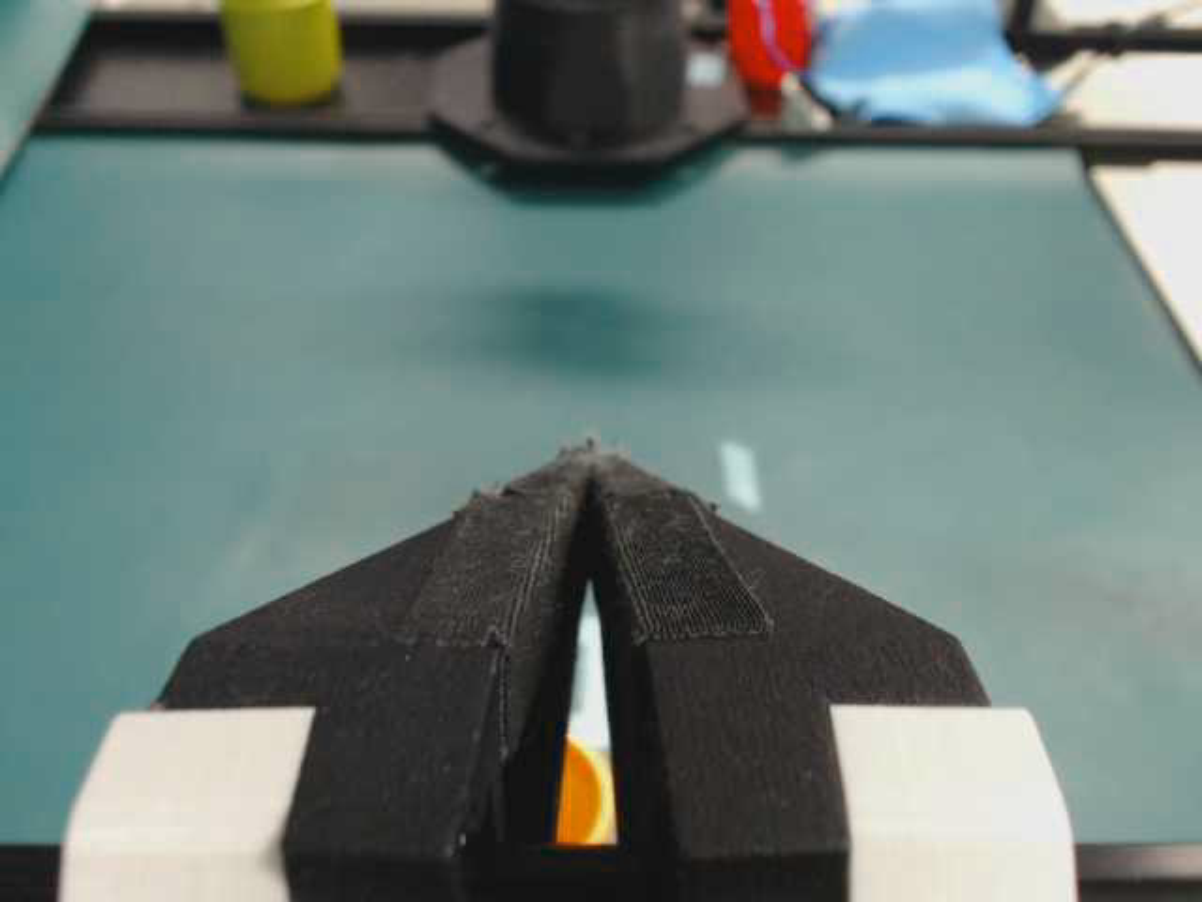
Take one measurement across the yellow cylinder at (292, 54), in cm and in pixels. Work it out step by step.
Actual size ≈ 8.0 cm
Opposite edges: (228, 54), (340, 54)
Apparent size = 340 - 228 = 112 px
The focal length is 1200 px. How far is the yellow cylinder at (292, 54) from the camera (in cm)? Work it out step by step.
Depth = focal length × actual size / apparent size = 1200 × 8.0 / 112 = 85.7 cm
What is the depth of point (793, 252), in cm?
72.7
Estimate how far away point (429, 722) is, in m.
0.063
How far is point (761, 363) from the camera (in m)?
0.638
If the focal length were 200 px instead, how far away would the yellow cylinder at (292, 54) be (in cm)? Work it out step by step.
Depth = focal length × actual size / apparent size = 200 × 8.0 / 112 = 14.3 cm
